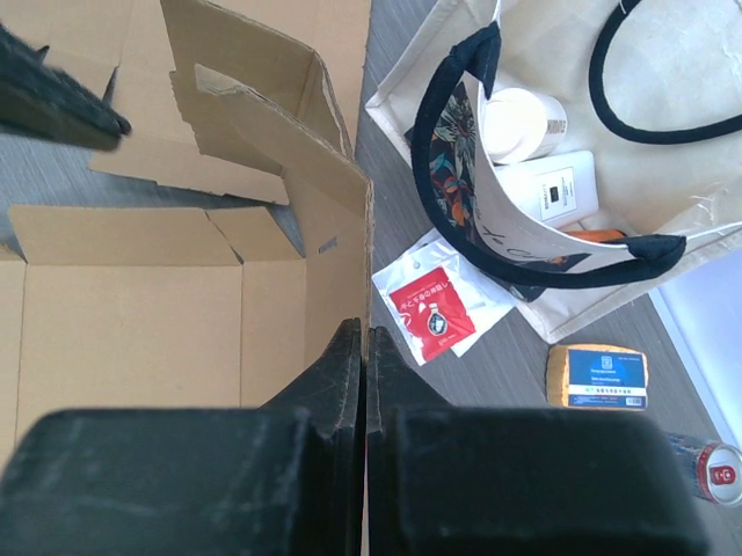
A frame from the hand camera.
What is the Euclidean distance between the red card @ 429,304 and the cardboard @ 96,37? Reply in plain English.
The direct distance between the red card @ 429,304 and the cardboard @ 96,37 works out to 41.8 centimetres.

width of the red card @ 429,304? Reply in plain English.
The real width of the red card @ 429,304 is roughly 6.5 centimetres.

